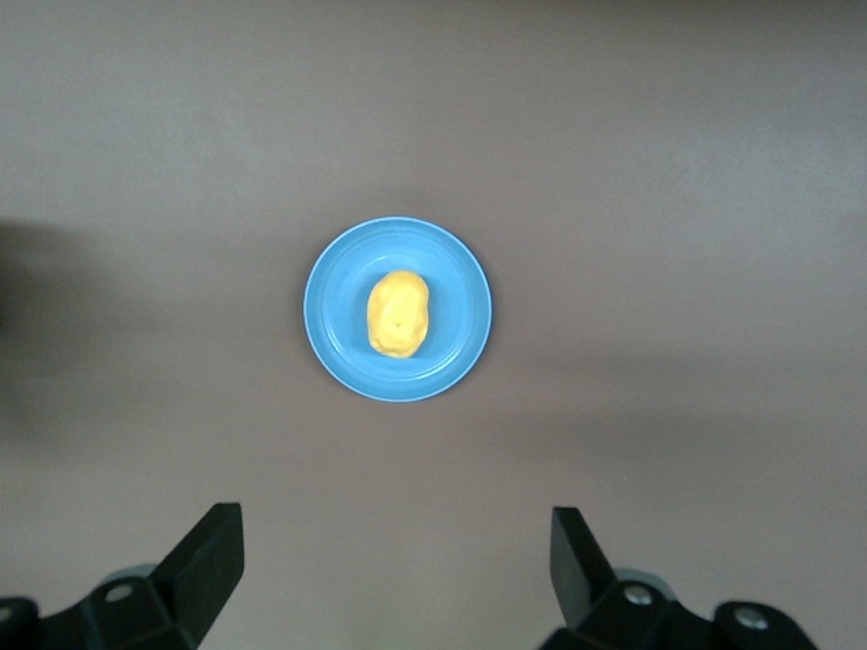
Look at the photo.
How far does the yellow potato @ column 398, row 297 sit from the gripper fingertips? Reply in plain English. Straight-line range from the fingertips to the yellow potato @ column 398, row 297: 14.6 in.
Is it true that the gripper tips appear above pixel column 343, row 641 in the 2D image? Yes.
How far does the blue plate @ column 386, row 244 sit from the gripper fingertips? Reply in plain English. Straight-line range from the fingertips to the blue plate @ column 386, row 244: 16.7 in.
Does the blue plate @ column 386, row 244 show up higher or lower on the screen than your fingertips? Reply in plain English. The blue plate @ column 386, row 244 is higher in the camera image.
